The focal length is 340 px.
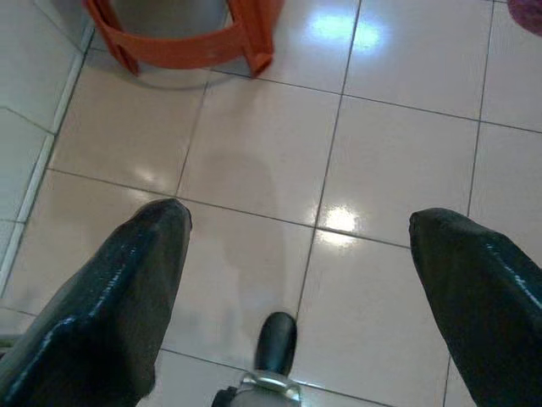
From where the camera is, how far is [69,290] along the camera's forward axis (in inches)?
2.37

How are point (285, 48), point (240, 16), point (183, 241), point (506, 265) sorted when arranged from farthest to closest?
point (285, 48) → point (240, 16) → point (183, 241) → point (506, 265)

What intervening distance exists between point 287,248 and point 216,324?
0.632 ft

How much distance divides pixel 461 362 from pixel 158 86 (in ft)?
2.58

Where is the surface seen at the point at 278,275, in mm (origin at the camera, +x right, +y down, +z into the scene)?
(13, 143, 646)

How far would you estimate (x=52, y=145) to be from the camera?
728 mm

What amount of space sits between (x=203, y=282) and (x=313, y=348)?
236mm

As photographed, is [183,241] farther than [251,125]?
No

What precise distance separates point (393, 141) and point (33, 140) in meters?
0.76

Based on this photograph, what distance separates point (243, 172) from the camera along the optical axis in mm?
687

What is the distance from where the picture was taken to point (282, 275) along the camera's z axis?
0.65 metres

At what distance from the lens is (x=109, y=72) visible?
756mm

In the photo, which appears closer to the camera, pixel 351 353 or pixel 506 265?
pixel 506 265

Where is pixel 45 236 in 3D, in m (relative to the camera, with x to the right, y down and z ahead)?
(-0.455, 0.074, 0.685)

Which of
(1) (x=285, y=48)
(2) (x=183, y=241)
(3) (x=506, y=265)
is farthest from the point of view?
(1) (x=285, y=48)

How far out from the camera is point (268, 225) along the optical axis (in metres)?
0.66

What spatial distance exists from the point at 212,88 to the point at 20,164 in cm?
42.6

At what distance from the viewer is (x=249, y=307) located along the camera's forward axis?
63.6 cm

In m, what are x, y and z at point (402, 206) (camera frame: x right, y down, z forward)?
(0.259, 0.014, 0.676)

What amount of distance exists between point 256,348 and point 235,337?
4.4cm

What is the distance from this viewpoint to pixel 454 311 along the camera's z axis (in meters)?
0.08

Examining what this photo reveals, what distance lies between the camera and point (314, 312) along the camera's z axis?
0.63m

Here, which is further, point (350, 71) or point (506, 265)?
point (350, 71)
